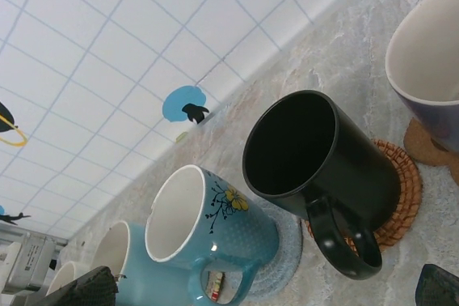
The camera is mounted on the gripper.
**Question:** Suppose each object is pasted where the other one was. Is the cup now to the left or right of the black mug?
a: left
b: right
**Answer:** b

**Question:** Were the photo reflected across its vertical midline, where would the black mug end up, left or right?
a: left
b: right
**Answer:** a

